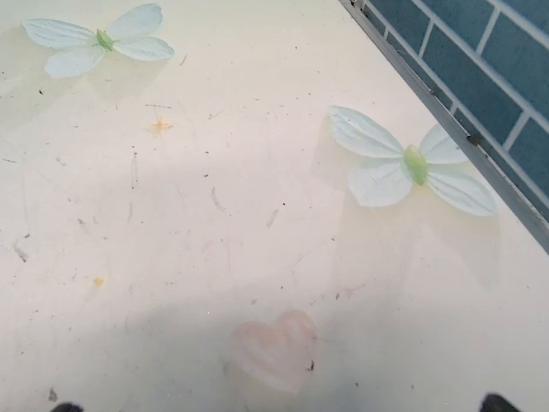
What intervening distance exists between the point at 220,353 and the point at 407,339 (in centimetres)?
8.3

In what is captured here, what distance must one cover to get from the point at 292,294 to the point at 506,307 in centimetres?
10.4

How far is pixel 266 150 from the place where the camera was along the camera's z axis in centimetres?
24.5

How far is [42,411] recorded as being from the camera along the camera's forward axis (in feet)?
0.498

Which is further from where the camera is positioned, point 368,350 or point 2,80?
point 2,80

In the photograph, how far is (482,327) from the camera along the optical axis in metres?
0.188

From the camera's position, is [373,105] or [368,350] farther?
[373,105]

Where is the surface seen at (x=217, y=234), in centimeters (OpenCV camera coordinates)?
(-2.9, 1.4, 20.6)

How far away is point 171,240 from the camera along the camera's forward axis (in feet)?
0.658

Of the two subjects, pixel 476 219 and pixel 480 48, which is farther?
pixel 480 48

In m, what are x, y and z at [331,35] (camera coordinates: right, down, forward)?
(0.048, -0.135, 0.332)

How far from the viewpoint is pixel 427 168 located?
0.813 feet

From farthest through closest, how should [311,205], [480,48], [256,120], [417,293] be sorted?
[480,48] → [256,120] → [311,205] → [417,293]

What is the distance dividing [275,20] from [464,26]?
157 mm

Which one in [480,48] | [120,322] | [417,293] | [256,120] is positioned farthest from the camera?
[480,48]

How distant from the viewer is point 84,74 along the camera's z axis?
0.275 meters

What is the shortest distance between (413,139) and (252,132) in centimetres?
10.6

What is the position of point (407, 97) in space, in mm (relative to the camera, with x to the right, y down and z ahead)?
(98, -74, 290)

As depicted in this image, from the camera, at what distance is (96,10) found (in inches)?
12.80

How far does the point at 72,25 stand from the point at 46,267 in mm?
209

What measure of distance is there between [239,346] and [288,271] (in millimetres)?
41

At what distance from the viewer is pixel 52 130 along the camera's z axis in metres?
0.240

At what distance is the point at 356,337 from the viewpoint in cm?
18.0
